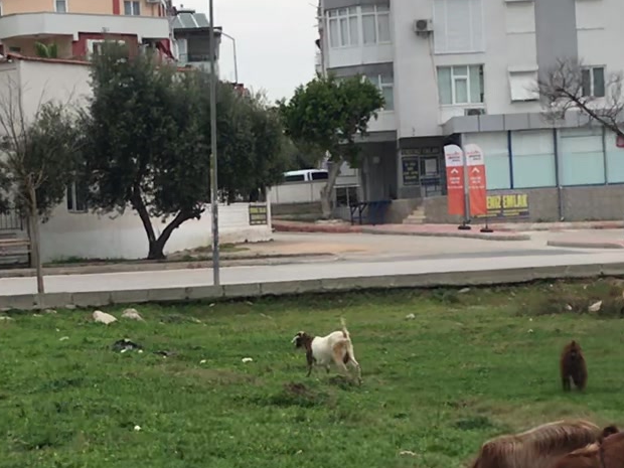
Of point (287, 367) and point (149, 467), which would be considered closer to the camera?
point (149, 467)

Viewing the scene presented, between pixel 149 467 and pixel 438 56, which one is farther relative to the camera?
pixel 438 56

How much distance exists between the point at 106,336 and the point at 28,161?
74.3ft

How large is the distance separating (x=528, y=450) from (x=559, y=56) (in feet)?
224

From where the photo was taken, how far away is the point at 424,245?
52839 millimetres

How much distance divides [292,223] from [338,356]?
59.9 metres

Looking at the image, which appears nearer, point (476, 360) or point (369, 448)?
point (369, 448)

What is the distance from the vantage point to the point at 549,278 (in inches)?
1210

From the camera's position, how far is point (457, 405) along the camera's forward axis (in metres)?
16.4

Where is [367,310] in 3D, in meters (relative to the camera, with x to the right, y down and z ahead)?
(1.00, 1.37, 28.44)

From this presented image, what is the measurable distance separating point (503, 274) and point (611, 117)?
29505 mm

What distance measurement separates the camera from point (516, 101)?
75959mm

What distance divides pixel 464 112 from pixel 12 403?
61.0m

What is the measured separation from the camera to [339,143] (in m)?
78.8

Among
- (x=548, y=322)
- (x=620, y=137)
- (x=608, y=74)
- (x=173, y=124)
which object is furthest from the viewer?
(x=608, y=74)

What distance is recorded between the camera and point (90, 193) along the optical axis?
4937cm

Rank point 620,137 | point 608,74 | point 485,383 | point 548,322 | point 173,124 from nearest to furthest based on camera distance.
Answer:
point 485,383, point 548,322, point 620,137, point 173,124, point 608,74

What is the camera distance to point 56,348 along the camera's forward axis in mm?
21918

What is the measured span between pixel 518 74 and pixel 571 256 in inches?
1451

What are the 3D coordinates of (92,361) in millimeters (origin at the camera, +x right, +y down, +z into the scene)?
(-2793, 1624, 20117)

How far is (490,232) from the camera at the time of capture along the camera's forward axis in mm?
58877

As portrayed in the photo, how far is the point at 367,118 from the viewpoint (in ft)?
253

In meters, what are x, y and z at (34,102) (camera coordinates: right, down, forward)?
(-8.87, -4.21, 50.85)
